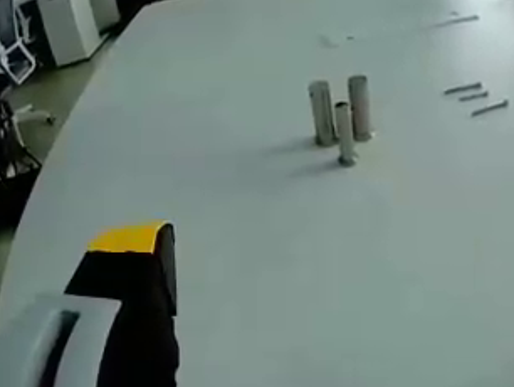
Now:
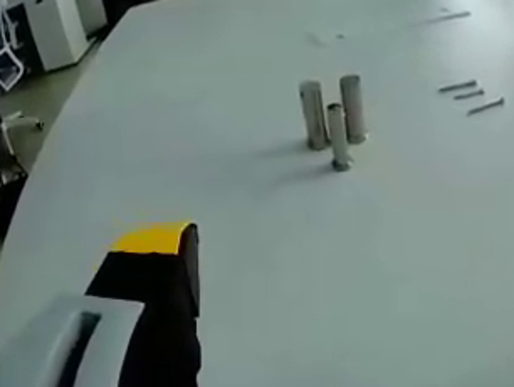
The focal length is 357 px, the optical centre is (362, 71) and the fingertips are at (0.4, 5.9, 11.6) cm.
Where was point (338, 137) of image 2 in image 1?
[345, 134]
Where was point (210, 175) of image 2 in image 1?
[220, 172]
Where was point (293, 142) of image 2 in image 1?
[301, 139]
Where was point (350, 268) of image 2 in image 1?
[354, 261]
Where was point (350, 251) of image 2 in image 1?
[355, 245]
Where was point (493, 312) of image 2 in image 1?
[500, 309]
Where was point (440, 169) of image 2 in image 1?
[445, 168]
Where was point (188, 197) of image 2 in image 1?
[197, 194]
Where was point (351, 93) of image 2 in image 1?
[359, 93]
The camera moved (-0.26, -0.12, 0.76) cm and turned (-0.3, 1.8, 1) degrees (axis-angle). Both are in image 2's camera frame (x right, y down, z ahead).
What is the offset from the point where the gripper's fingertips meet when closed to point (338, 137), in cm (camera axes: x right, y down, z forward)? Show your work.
In image 1: (345, 134)
Lens distortion: small
With the camera's turn undone = (345, 134) rotated by (0.3, -1.8, -1) degrees = (335, 133)
Shift in y = 133 - 137 = -4 px, too small to triangulate
Estimated depth: about 29.5 cm
Right of the camera = (x - centre x) * depth / focal length = (338 - 362) * 29.5 / 357 = -2.0 cm
Down from the camera = (y - centre y) * depth / focal length = (137 - 71) * 29.5 / 357 = 5.5 cm
Offset = (right, down, depth) - fingertips = (-2.0, 5.5, 29.5) - (0.4, 5.9, 11.6) = (-2.4, -0.4, 17.9) cm
Is that point where the fingertips would close? no
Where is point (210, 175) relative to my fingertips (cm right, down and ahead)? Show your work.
In image 1: (220, 172)
Lens distortion: too large to triangulate
Estimated depth: about 30.6 cm
Right of the camera: about -14.4 cm
Down from the camera: about 9.8 cm
Offset = (right, down, depth) - fingertips = (-14.4, 9.8, 30.6) - (0.4, 5.9, 11.6) = (-14.8, 3.9, 19.0) cm
Is that point where the fingertips would close? no
